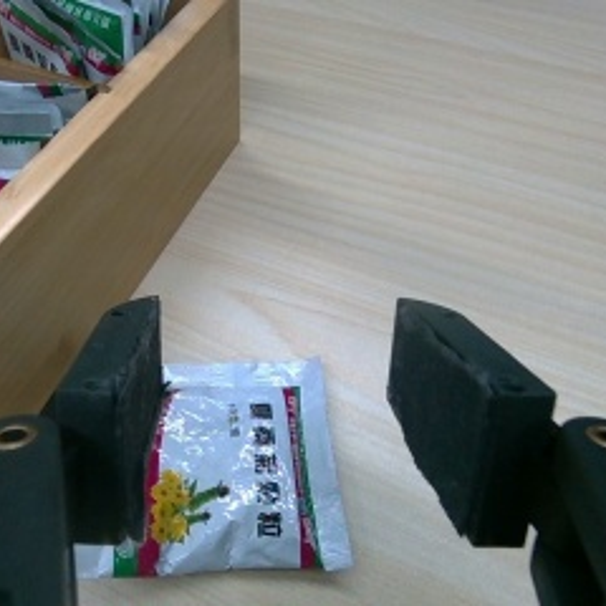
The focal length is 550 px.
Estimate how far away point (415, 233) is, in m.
0.234
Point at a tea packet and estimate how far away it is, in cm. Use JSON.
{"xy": [243, 493], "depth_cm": 16.3}
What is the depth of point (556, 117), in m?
0.280
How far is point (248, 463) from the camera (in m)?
0.169
